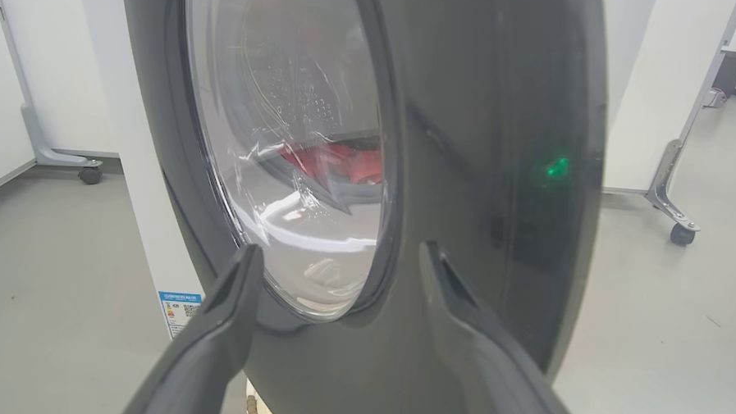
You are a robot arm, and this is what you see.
How far is point <114, 9> from where the picture was taken? No need to be exact. 39 cm
Estimate the distance from the camera to point <730, 133>. No need to be exact. 216 cm
Give the depth of point <677, 410> relative to the camera. No need to be exact. 63 cm
Which is at less depth: point <29, 343> or point <139, 289>? Point <29, 343>
How much farther from the viewer is point <631, 184> than point <574, 379>? No need to be exact. 54 cm
Not the pixel distance, the real one: how far is point <574, 379> from point <114, 9>? No need to be exact. 81 cm
What is the Euclidean distance between point <631, 184> and point <677, 410>? No need to be exact. 74 cm
What is the true 3D distance from point <29, 343> to point <139, 289>? No need to be exact. 19 cm
